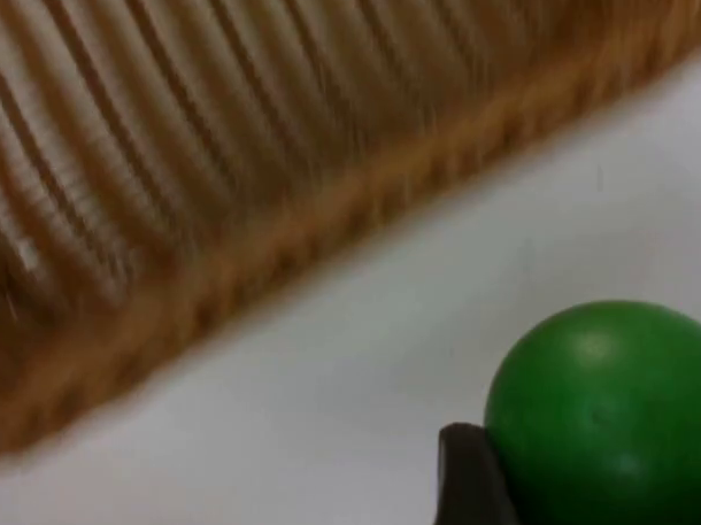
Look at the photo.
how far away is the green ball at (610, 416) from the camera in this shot 10.1cm
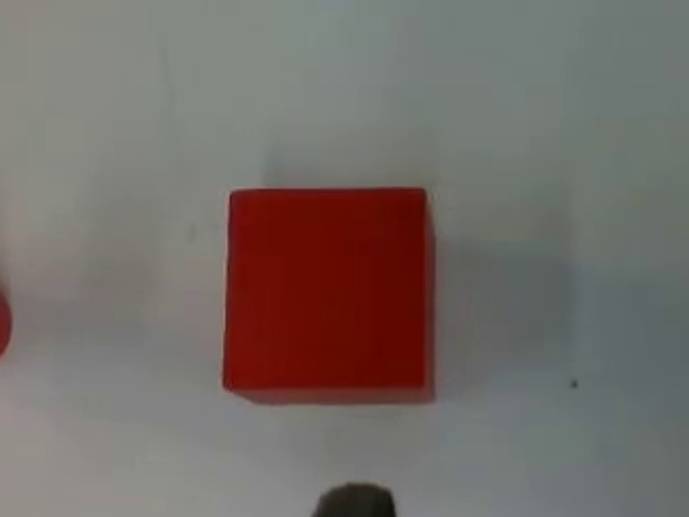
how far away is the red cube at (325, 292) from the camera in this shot 30.5cm
